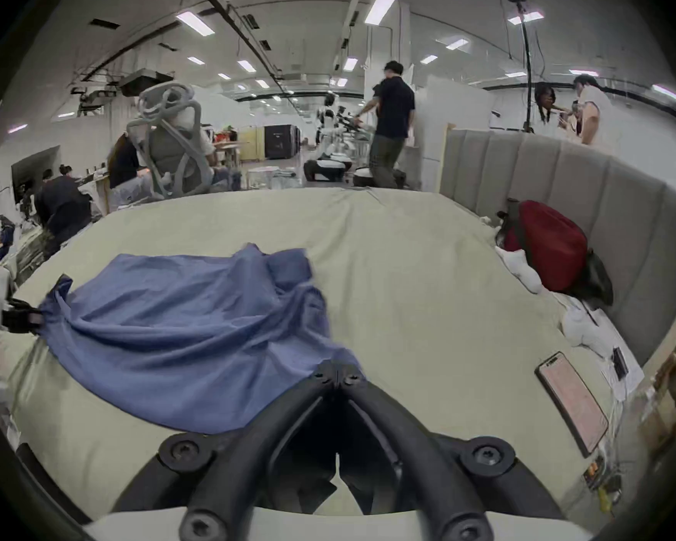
Estimate the distance between the camera and the surface at (219,91). Answer in cm. 489.7 cm.
At what distance from the camera does the surface at (215,169) appear, in cm? 118.0 cm.
Would the surface at (431,157) be more than 200 cm from the camera in this shot? Yes.
What's the as-the-crow-flies distance from the surface at (219,91) to the surface at (457,221), in cm? 834.2 cm.
Quick one: depth of the surface at (406,405), in cm? 18.7 cm.
Of the surface at (306,100) and the surface at (445,262), which has the smaller depth? The surface at (445,262).
Where along the depth axis is the surface at (457,221), counting from the camera, in cm? 64.0 cm.
If you stretched a string from the surface at (306,100) straight to the surface at (406,405), how long would it be, in cm? 790.9 cm.
